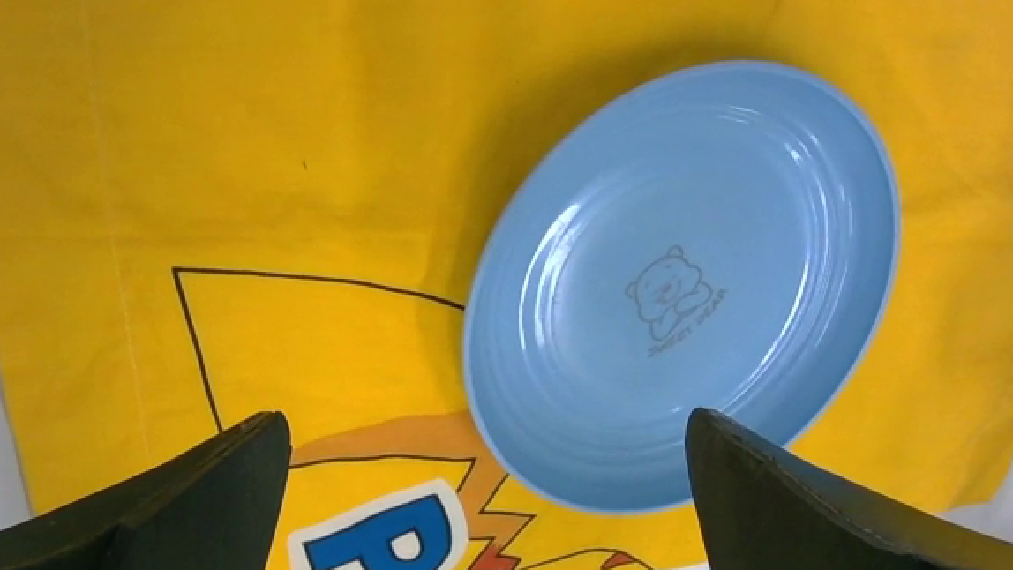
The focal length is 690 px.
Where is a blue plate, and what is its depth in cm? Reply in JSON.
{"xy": [692, 256], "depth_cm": 29.6}
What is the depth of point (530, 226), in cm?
25.7
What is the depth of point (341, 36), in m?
0.22
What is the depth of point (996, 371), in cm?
40.2
